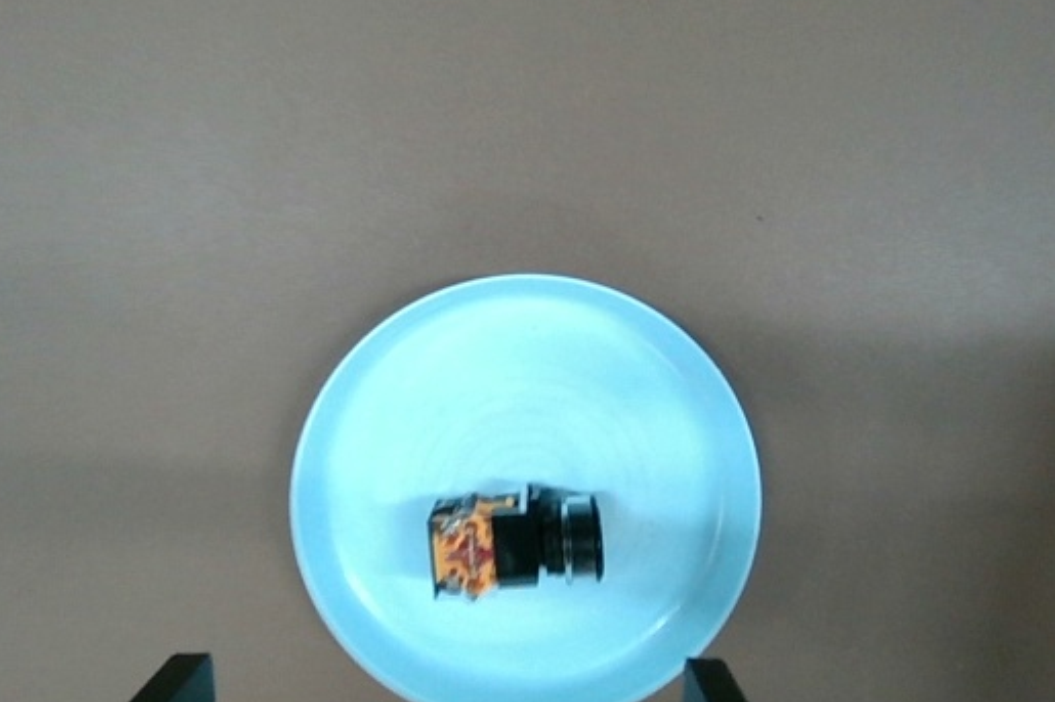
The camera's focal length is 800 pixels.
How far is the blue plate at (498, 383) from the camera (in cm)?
31.9
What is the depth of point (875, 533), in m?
0.336
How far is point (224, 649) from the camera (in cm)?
34.2
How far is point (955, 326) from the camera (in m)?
0.323
